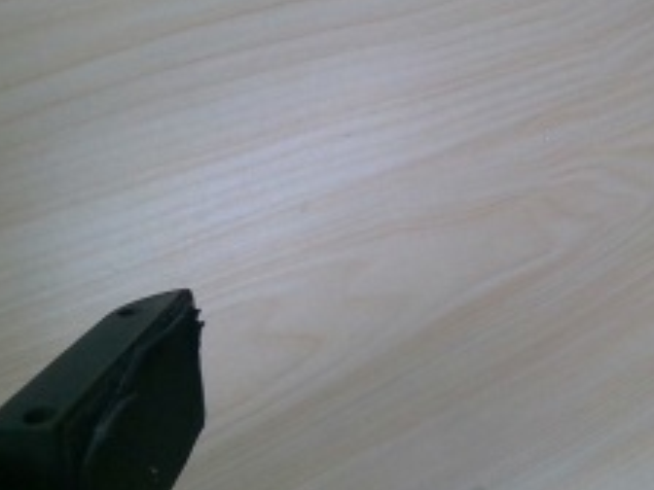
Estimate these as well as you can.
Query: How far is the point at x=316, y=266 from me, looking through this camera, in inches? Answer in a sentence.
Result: It's roughly 10.0 in from the lens.
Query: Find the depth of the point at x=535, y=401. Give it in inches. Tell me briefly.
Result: Maybe 10.5 in.
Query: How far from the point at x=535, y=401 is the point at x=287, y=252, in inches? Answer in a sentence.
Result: It's about 4.9 in.
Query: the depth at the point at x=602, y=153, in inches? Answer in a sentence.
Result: The camera is 11.4 in from the point at x=602, y=153.
